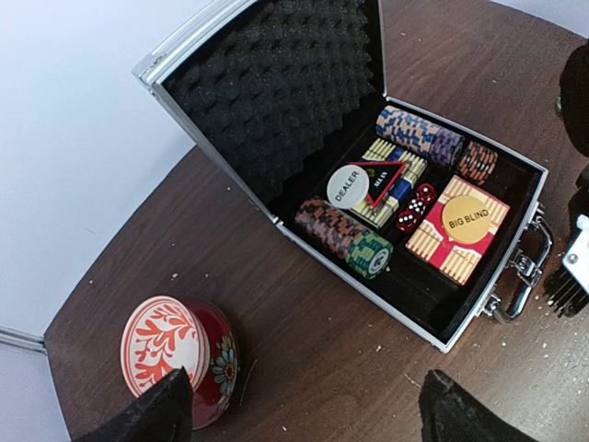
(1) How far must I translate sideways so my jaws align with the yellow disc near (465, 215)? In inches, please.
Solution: Right: 5.7 in.
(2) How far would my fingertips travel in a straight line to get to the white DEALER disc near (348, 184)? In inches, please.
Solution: 9.4 in.
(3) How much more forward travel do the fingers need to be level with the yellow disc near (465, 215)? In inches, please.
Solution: 7.0 in.
